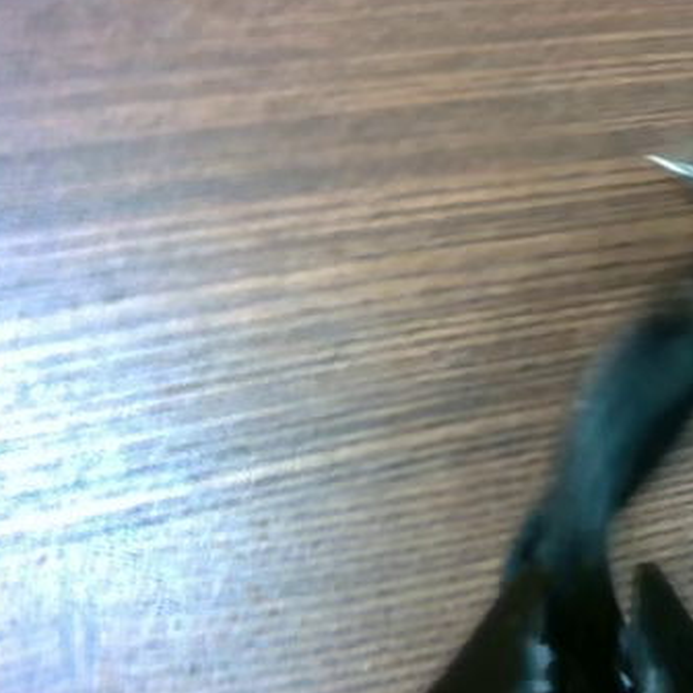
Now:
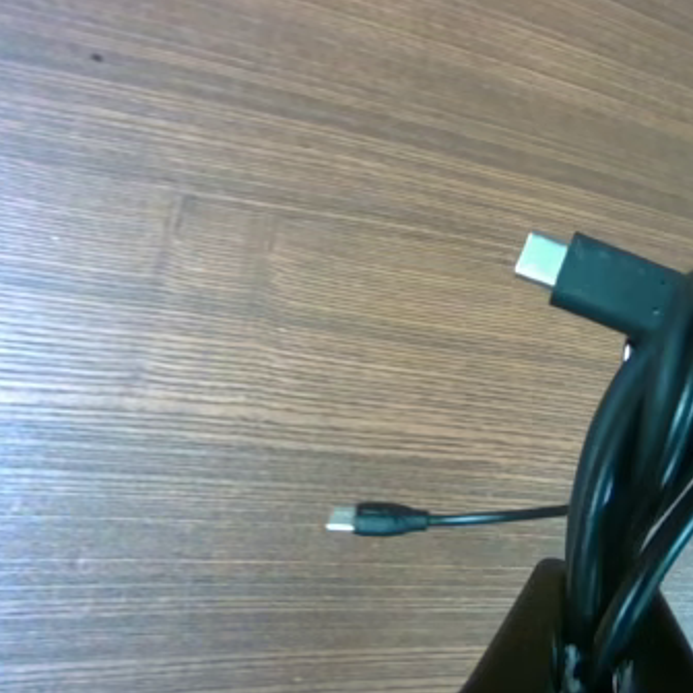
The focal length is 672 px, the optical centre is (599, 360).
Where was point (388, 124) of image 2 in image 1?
[323, 139]
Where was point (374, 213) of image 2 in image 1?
[349, 417]
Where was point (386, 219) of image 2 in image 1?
[387, 422]
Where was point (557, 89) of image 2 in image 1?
out of view
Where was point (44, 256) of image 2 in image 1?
out of view
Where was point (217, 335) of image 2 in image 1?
out of view
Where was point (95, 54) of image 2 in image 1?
out of view
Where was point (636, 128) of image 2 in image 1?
out of view
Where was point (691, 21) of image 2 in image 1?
out of view
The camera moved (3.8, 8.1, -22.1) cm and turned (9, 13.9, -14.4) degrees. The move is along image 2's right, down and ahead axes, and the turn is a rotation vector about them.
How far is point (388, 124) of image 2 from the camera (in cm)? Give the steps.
In image 1: (323, 139)
Lens distortion: small
With the camera's turn undone = (323, 139) rotated by (-9, -13.9, 14.4) degrees = (189, 143)
Parallax in x = 189 - 388 = -199 px
Pixels from centre = 189 - 599 = -410 px
Depth = (focal length × move right - pixels from centre × move ahead) / parallax = (672 × 3.8 - (-410) × (-22.1)) / (-199) = (2553.6 - 9061) / (-199) = -6507.4 / (-199) = 32.7 cm
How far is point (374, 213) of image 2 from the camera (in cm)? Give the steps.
In image 1: (349, 417)
Lens distortion: small
With the camera's turn undone = (349, 417) rotated by (-9, -13.9, 14.4) degrees = (112, 443)
Parallax in x = 112 - 374 = -262 px
Pixels from centre = 112 - 599 = -487 px
Depth = (focal length × move right - pixels from centre × move ahead) / parallax = (672 × 3.8 - (-487) × (-22.1)) / (-262) = (2553.6 - 10762.7) / (-262) = -8209.1 / (-262) = 31.3 cm
